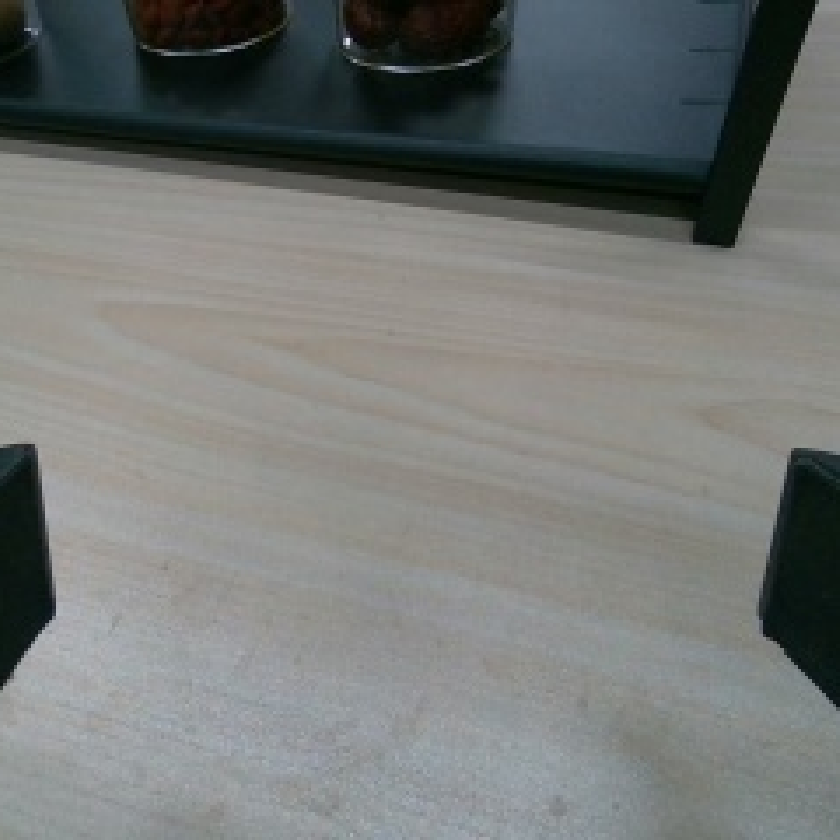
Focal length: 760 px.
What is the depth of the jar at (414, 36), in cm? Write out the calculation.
True size: about 5.9 cm
Opposite edges: (341, 36), (509, 36)
Apparent size = 509 - 341 = 168 px
Distance = focal length * true size / apparent size = 760 * 5.9 / 168 = 26.7 cm
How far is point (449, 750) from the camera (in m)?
0.12
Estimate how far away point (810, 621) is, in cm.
8.4
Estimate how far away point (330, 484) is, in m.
0.15
